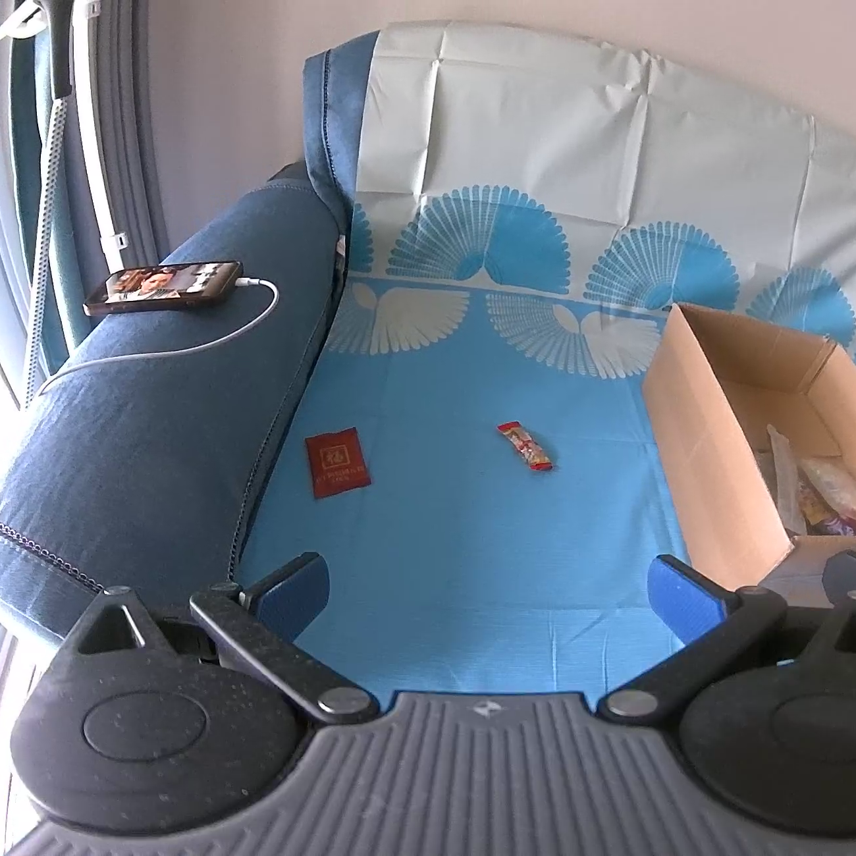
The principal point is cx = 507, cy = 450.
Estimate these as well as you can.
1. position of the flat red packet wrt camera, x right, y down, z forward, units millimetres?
(-160, 23, 489)
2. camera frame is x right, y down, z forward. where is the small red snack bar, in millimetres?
(35, 7, 535)
